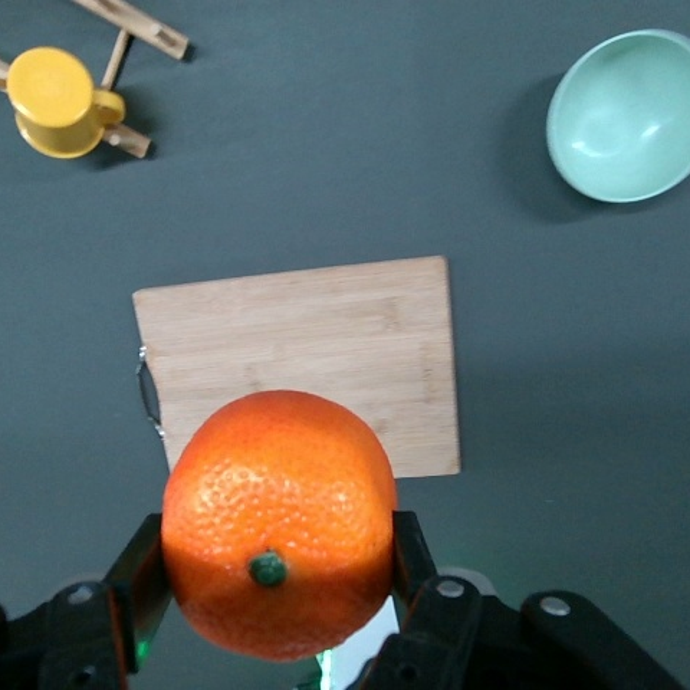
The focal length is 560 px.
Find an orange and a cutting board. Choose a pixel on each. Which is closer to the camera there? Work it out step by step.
Orange: pixel (279, 499), depth ~ 13.1 cm
Cutting board: pixel (357, 337), depth ~ 58.1 cm
Comparison: 13.1 < 58.1
Answer: orange
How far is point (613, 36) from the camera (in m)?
0.496
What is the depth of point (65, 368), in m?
0.643
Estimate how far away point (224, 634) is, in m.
0.136
